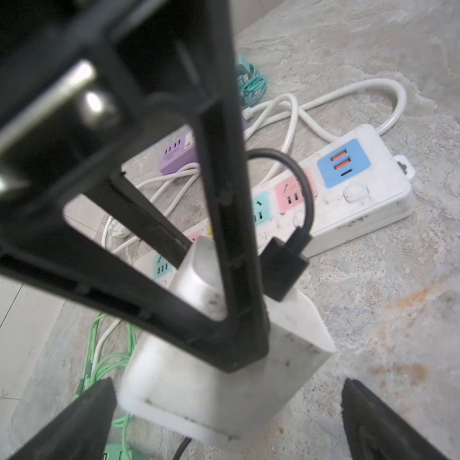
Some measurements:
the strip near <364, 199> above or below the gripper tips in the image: above
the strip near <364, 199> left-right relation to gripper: right
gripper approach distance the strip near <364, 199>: 4.6 in
